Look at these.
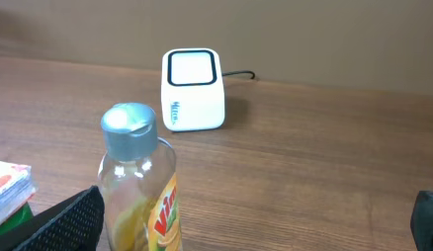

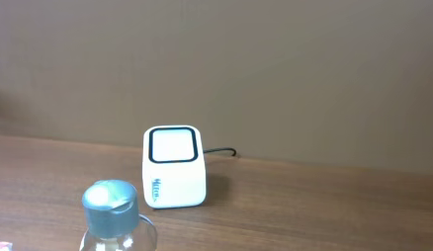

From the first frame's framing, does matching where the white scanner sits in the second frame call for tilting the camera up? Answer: yes
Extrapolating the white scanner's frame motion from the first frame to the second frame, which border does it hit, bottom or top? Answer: bottom
